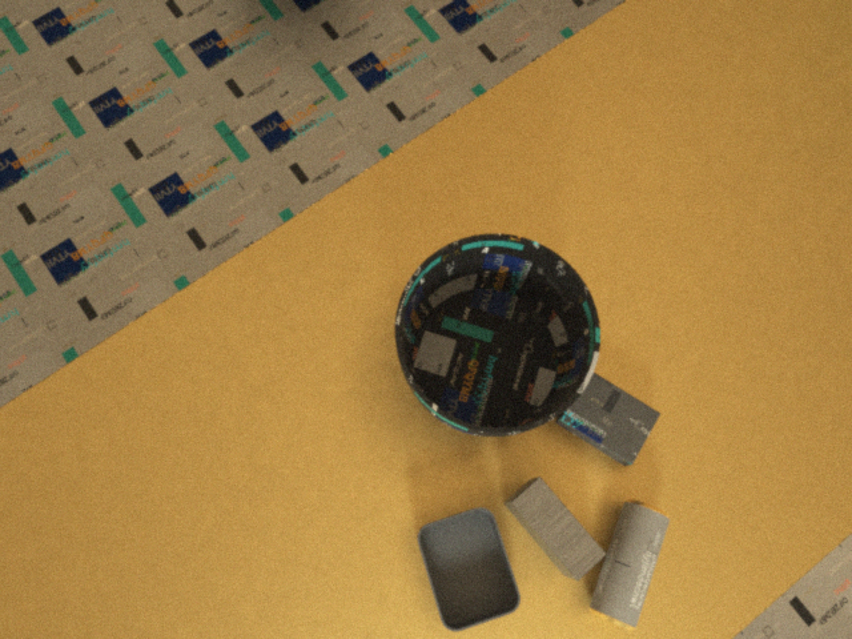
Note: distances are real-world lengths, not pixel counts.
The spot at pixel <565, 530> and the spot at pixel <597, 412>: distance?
5.9 inches
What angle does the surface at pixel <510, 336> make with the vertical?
90°
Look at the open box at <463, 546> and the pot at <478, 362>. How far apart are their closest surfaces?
3.1 inches
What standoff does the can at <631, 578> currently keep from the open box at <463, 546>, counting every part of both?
3.2 inches
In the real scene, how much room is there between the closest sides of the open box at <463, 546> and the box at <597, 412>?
5.4 inches
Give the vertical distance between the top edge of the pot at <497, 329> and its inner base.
5.4 inches
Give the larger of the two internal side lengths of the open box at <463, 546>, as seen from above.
4.4 inches
